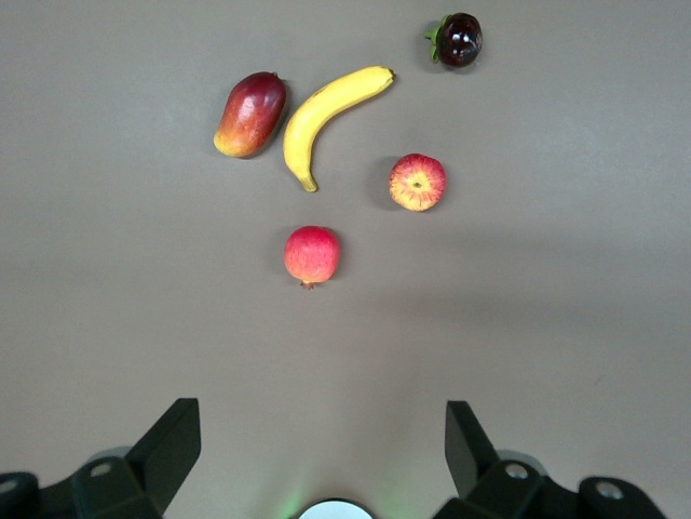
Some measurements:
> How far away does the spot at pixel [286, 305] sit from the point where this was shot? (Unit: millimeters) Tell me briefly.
Roughly 638 millimetres.
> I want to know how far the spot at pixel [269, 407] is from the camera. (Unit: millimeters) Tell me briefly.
677 millimetres from the camera.
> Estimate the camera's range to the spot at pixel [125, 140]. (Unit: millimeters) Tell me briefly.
About 594 millimetres from the camera.
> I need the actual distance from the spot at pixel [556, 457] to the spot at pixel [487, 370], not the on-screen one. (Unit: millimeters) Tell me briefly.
Looks like 197 millimetres.
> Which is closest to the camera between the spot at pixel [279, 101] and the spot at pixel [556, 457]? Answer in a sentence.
The spot at pixel [279, 101] is closer to the camera.
